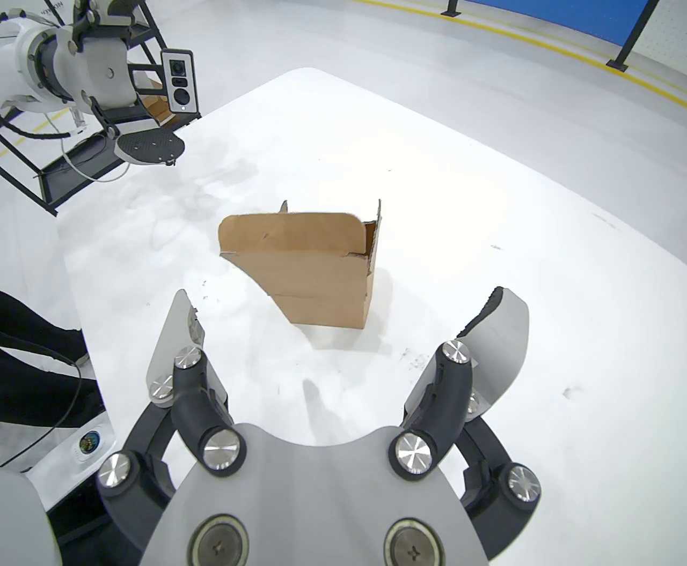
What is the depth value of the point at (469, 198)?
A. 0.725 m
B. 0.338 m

B. 0.338 m

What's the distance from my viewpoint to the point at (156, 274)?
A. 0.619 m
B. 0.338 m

B. 0.338 m

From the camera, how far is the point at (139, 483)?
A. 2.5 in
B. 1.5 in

A. 2.5 in

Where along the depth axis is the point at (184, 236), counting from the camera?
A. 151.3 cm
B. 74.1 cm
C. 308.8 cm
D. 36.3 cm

D. 36.3 cm

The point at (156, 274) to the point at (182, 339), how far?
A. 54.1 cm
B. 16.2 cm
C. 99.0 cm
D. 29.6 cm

D. 29.6 cm

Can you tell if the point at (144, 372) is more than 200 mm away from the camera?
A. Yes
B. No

A. Yes

